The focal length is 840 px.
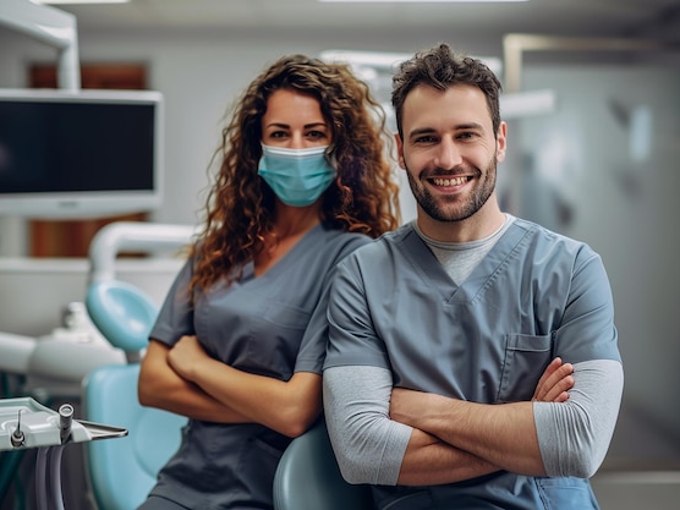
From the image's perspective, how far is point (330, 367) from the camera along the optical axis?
124 centimetres

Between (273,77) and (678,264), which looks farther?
(678,264)

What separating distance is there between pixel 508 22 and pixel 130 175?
3.31 meters

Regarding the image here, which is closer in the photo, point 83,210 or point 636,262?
point 83,210

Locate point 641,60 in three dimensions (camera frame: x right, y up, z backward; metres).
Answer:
(1.69, 1.09, -4.69)

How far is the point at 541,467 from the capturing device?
1.12m

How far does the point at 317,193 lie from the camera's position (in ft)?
4.78

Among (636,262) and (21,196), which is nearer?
(21,196)

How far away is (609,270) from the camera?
386 centimetres

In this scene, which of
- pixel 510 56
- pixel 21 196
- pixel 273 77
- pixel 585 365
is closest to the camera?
pixel 585 365

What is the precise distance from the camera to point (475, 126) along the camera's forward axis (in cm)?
125

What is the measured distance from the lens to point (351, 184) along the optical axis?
150 centimetres

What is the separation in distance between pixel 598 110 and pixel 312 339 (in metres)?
2.97

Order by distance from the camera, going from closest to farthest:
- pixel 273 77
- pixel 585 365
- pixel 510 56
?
pixel 585 365, pixel 273 77, pixel 510 56

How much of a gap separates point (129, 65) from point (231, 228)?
13.8 ft

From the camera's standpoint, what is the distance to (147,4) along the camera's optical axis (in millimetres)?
4648

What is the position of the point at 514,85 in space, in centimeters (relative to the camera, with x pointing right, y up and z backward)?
(76, 74, -365)

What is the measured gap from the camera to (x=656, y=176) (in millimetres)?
3807

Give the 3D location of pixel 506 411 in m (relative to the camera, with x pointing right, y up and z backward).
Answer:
(0.23, -0.21, -1.14)

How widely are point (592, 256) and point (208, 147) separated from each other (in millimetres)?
4369

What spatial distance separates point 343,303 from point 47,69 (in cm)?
466

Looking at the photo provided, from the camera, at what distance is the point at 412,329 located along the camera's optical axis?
4.11ft

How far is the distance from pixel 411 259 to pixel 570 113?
9.33 ft
